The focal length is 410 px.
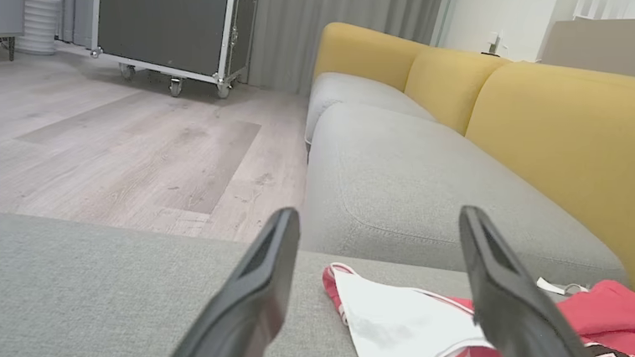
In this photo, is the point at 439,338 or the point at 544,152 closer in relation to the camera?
the point at 439,338

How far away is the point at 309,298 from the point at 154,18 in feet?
8.10

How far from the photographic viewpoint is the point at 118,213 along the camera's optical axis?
117.4 centimetres

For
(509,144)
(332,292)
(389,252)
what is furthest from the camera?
(509,144)

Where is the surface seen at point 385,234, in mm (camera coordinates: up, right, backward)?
(-87, 106, -625)

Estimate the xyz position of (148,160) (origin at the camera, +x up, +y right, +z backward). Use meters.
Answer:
(0.063, -0.600, -1.574)

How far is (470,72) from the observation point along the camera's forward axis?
5.581 ft

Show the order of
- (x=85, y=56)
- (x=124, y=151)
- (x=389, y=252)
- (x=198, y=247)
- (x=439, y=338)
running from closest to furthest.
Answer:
(x=439, y=338)
(x=198, y=247)
(x=389, y=252)
(x=124, y=151)
(x=85, y=56)

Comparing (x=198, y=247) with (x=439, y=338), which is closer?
(x=439, y=338)

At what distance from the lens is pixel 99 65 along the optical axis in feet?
9.49

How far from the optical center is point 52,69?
2.56 metres

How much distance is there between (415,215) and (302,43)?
3142 millimetres

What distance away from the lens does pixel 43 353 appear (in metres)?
0.26

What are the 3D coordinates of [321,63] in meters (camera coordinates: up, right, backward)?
(0.776, 0.034, -2.808)

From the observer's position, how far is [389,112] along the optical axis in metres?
1.51

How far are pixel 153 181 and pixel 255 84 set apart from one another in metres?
2.37

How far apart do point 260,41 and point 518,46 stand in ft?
7.27

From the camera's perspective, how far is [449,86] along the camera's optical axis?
1.90 meters

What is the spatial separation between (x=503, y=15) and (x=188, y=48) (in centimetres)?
179.4

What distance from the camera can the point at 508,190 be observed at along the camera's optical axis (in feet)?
2.81

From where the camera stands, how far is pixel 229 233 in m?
1.19

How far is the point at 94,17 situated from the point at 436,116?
6.331 ft

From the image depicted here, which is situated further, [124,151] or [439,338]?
[124,151]
